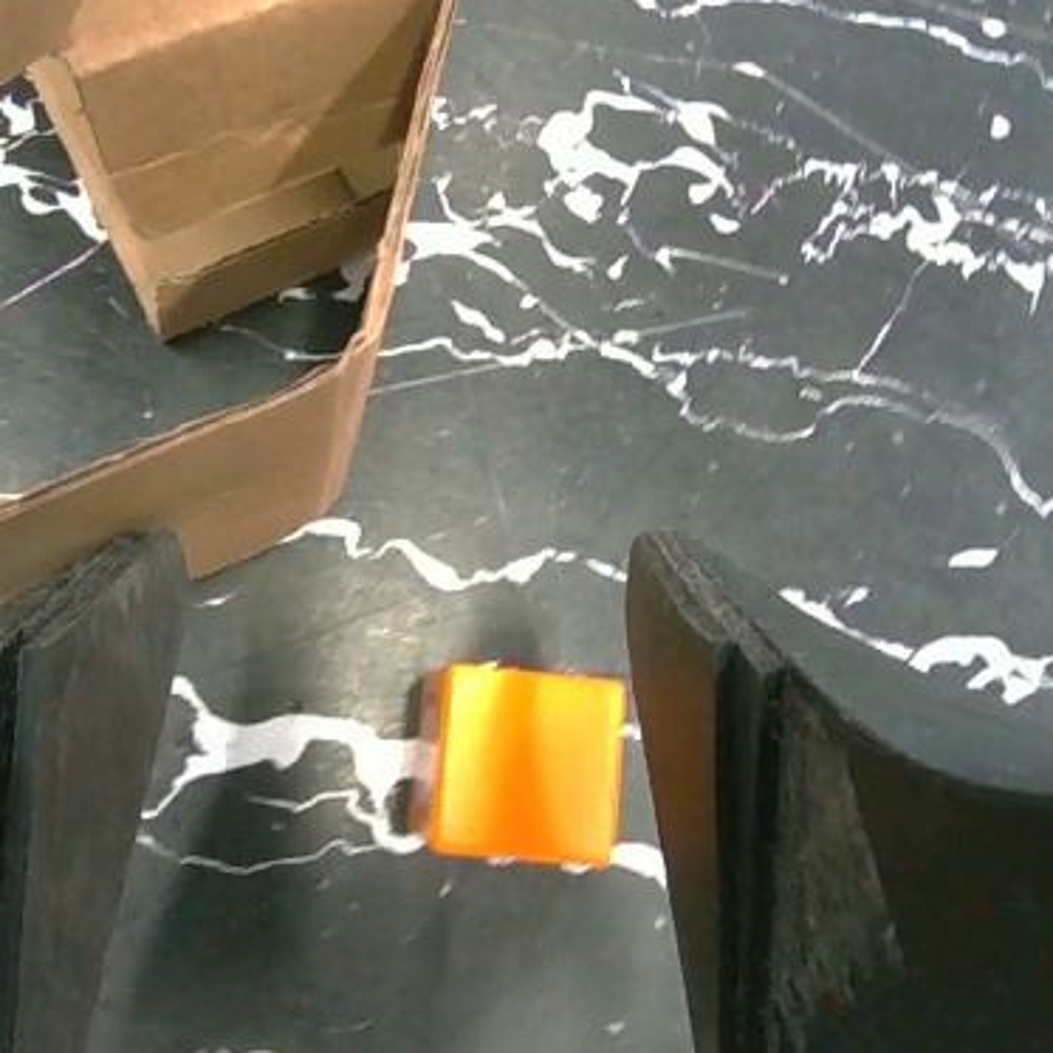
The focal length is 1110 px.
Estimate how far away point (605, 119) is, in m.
0.238
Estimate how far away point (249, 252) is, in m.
0.183
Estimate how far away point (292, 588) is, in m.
0.201
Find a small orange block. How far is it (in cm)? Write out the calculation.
Pixel: (523, 741)
Opposite edges: (514, 857), (527, 671)
Size in pixels = sqrt((527 - 514)^2 + (857 - 671)^2) = 186 px
True size: about 2.8 cm
Depth = focal length * true size / size in pixels = 1110 * 2.8 / 186 = 16.7 cm
